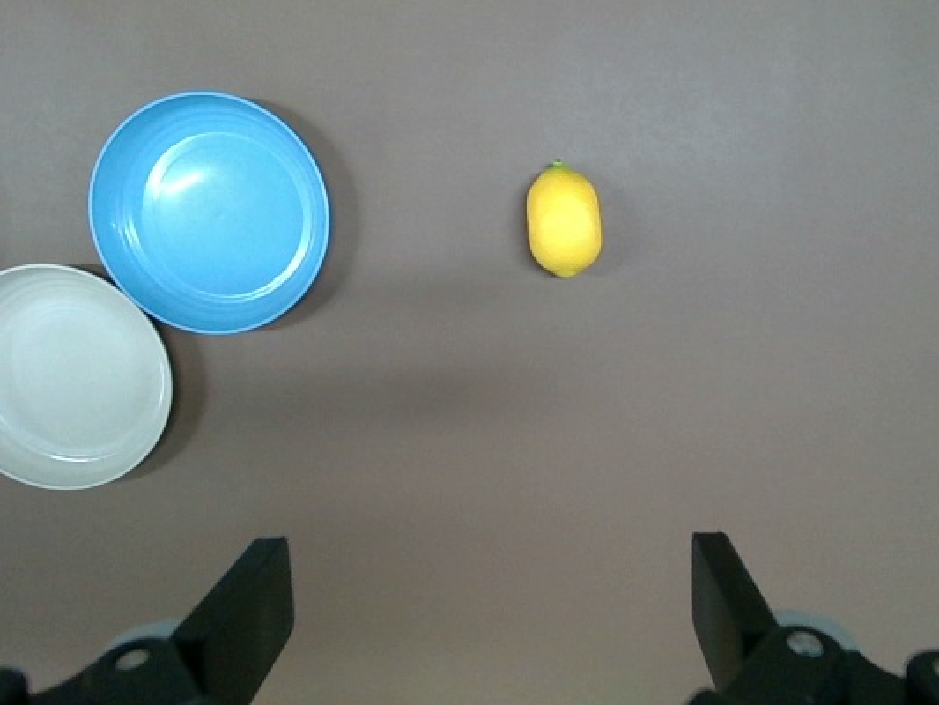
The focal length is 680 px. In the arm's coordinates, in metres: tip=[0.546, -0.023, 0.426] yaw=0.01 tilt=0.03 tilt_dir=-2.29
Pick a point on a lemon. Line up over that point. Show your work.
Lemon: at (562, 208)
Going straight down, the gripper lands at: (530, 295)
Offset right in the picture ≈ 0.027 m
Offset up in the picture ≈ 0.075 m
Picture right, in the arm's axes = (cos(yaw), sin(yaw)) = (cos(0.01), sin(0.01)) = (1.000, 0.010)
Picture up, in the arm's axes = (-sin(yaw), cos(yaw)) = (-0.010, 1.000)
Move = offset right · picture right + offset up · picture up = 0.027 · (1.000, 0.010) + 0.075 · (-0.010, 1.000) = (0.026, 0.075) m
Target = tip + move = (0.546, -0.023) + (0.026, 0.075) = (0.572, 0.052) m
Length of the move = √(0.026² + 0.075²) = 0.079 m
Lined up to begin with (within 0.02 m)? 0.079 ≥ 0.02, so no
